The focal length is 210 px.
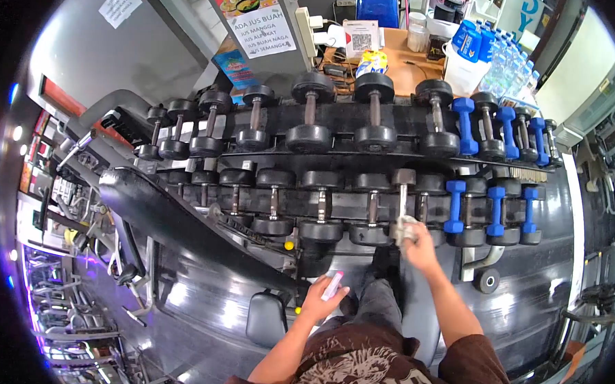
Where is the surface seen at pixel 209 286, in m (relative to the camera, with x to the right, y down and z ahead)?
(-0.850, 0.796, 1.539)

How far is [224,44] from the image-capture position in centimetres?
98.8

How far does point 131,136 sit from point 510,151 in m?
2.601

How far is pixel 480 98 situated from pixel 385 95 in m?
0.355

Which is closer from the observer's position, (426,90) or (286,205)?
(426,90)

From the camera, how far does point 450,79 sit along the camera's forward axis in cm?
62.7

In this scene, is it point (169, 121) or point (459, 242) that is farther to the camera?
point (169, 121)

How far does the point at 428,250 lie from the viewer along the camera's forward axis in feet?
1.424

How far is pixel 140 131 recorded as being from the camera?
4.607 ft

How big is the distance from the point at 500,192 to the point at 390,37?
37.58 inches

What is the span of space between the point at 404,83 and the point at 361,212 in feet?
2.029

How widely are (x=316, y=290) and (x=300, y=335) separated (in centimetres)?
11.8

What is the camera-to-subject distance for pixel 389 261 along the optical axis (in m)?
1.195

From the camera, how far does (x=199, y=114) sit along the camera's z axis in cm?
89.8

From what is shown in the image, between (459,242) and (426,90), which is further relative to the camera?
(459,242)

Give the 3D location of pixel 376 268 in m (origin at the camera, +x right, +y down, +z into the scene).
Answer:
(0.440, 0.502, 1.260)

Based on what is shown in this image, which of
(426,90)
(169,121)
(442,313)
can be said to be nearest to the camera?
(442,313)

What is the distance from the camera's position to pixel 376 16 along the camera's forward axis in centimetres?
160.6

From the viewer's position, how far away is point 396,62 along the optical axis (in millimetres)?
818

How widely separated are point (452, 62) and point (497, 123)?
351 millimetres

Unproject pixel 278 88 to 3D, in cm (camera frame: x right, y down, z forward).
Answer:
(-14.7, -50.3, 93.5)

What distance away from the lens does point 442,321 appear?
1.113ft

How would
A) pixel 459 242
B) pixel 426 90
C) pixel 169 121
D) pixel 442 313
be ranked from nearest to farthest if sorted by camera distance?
pixel 442 313 < pixel 426 90 < pixel 459 242 < pixel 169 121
